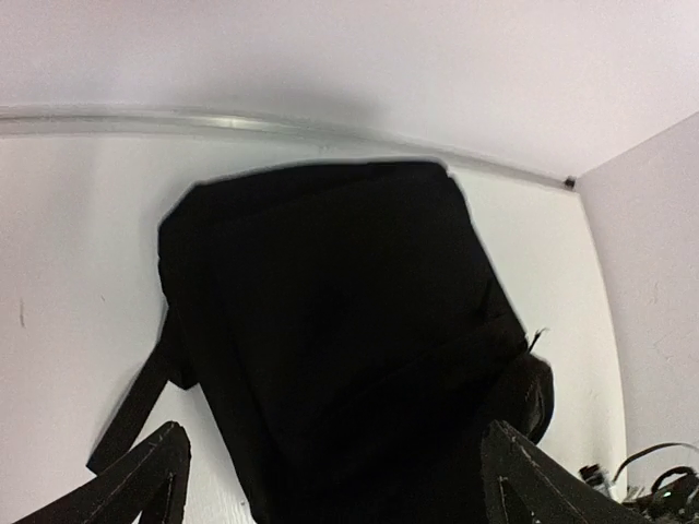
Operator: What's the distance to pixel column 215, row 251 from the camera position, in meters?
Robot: 0.243 meters
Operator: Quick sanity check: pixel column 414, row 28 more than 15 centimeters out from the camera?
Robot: Yes
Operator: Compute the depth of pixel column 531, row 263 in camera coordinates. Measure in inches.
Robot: 21.9 inches
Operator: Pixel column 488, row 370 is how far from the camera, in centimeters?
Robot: 30.6 centimeters
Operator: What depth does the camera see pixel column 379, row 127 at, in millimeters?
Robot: 493 millimeters
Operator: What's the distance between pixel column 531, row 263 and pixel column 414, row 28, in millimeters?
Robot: 411 millimeters
